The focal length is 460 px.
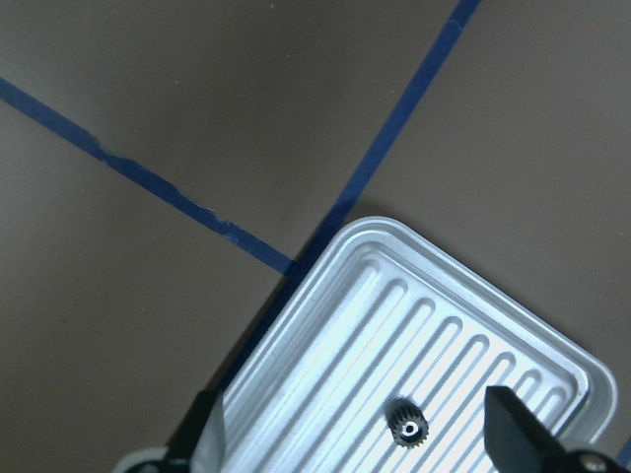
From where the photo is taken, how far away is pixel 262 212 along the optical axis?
25.4 centimetres

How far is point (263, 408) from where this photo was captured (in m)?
0.264

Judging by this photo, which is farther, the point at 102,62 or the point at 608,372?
the point at 608,372

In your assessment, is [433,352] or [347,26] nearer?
[347,26]

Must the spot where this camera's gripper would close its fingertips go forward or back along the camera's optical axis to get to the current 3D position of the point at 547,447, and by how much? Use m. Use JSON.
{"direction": "back", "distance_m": 0.049}

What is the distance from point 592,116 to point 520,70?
4.9 cm

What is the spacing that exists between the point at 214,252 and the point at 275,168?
2.28 inches

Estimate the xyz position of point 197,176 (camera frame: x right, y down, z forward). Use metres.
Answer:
(-0.065, -0.033, 0.250)

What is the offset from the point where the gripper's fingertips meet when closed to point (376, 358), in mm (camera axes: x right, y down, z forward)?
(22, 12, 104)

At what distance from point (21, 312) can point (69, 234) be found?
5.3 centimetres

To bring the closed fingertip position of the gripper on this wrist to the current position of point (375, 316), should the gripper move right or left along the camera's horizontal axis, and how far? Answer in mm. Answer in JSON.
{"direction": "right", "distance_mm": 21}

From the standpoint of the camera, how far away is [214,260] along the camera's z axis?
0.256 metres

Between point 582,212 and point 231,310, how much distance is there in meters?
0.208

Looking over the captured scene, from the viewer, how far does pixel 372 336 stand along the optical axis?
0.861 feet

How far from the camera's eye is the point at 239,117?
248 mm

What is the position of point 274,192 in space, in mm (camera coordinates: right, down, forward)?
(-24, -24, 253)

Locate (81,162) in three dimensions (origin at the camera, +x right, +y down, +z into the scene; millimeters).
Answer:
(-127, -40, 247)

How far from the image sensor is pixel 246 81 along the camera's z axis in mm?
246

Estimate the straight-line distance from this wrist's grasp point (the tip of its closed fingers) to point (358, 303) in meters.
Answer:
0.102

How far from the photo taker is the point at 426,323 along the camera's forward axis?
0.263 meters

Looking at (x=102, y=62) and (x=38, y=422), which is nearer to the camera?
(x=102, y=62)

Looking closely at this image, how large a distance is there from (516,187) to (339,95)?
0.112m

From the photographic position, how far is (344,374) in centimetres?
26.4

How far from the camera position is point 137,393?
262 mm

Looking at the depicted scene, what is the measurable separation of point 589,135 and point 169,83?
23.4 cm
